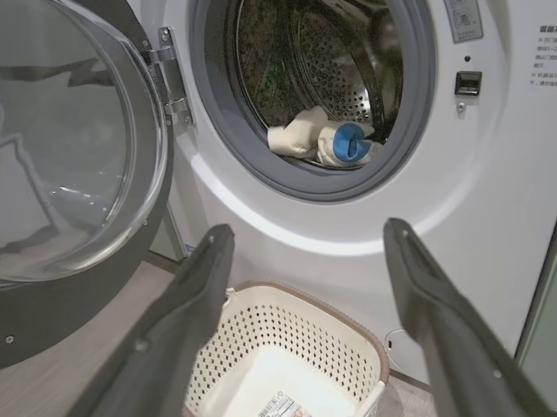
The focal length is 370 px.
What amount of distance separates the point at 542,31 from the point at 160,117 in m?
0.465

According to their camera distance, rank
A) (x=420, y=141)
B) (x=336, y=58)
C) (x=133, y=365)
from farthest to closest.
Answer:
(x=336, y=58) → (x=420, y=141) → (x=133, y=365)

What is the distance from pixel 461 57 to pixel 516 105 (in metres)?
0.066

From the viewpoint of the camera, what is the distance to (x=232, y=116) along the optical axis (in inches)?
22.26

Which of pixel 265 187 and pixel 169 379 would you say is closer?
pixel 169 379

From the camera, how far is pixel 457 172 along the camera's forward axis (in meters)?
0.376

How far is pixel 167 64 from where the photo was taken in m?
0.529

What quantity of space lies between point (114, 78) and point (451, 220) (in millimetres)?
450

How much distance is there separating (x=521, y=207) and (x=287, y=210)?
0.318 meters

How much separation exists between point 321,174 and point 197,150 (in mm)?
212

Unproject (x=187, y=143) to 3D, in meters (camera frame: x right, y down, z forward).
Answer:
(-0.149, -0.106, 0.606)

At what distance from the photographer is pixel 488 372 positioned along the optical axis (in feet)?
0.199

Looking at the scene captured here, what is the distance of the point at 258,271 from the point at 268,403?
0.210 metres

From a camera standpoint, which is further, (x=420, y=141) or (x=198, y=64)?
(x=198, y=64)

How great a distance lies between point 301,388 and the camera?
61.5 cm

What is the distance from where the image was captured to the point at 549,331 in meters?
0.394

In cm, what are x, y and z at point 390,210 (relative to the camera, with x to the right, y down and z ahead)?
(14.2, 0.4, 45.4)

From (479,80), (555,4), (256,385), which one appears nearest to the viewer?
(555,4)

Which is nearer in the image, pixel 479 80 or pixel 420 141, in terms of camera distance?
pixel 479 80

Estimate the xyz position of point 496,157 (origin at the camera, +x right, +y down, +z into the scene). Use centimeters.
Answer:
(20.7, -4.8, 32.9)

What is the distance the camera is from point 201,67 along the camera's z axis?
0.511 m

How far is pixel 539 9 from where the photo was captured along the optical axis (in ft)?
0.827

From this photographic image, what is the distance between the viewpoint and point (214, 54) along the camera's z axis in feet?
1.675
